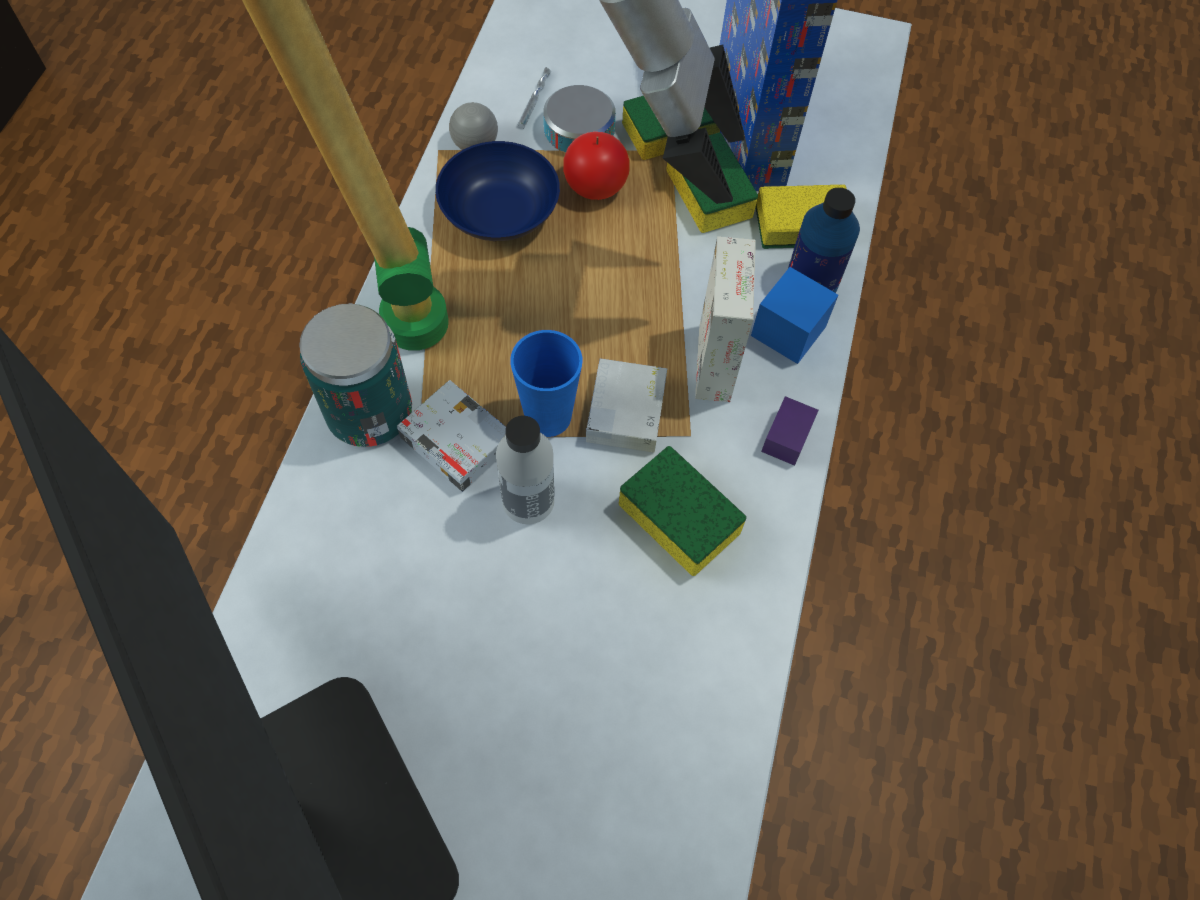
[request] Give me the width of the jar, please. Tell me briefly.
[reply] The width across the jar works out to 84 mm.
